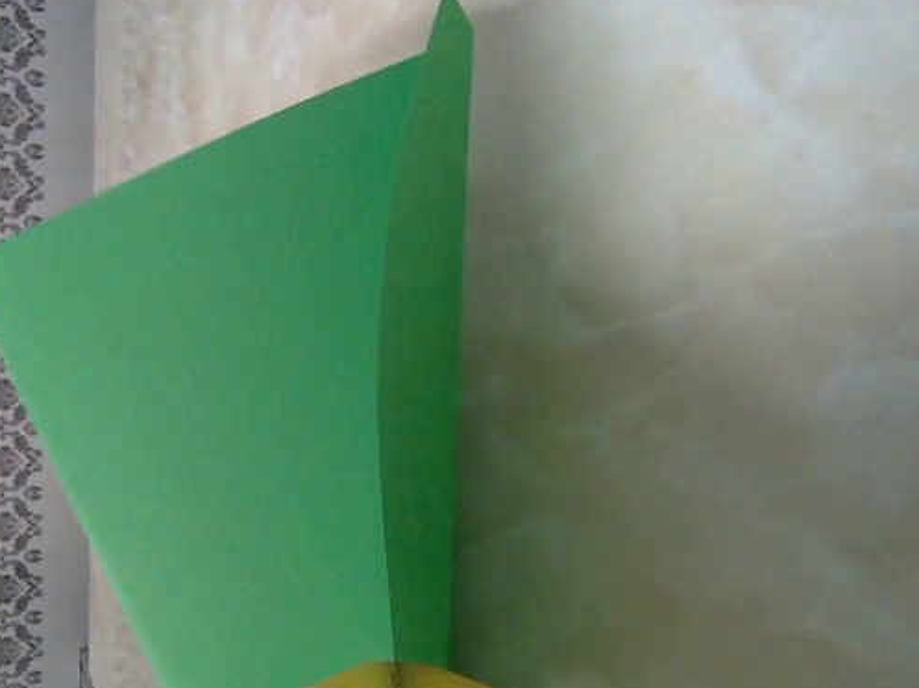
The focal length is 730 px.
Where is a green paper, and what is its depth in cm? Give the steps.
Location: (226, 337)
Opposite edges: (212, 143), (448, 629)
Size in pixels = √((448 - 212)² + (629 - 143)²) = 540 px
Actual size ≈ 8.7 cm
Depth = focal length × actual size / size in pixels = 730 × 8.7 / 540 = 11.8 cm
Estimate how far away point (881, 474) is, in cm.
6.8
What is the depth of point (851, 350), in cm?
7.1
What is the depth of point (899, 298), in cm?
6.7
